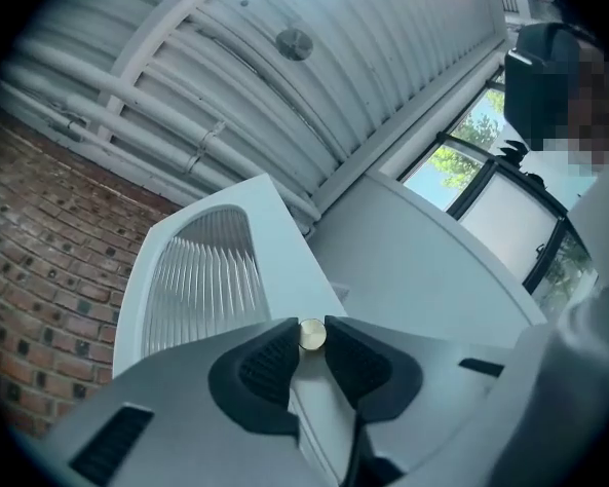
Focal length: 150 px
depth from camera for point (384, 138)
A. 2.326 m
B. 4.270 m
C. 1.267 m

C.

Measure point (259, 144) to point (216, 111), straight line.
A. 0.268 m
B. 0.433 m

B.

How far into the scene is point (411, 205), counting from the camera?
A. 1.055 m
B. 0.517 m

A.

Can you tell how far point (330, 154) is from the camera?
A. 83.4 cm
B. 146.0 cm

B.

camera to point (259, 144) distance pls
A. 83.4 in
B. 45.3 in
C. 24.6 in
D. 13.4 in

B.

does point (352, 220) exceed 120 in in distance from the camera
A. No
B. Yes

A.

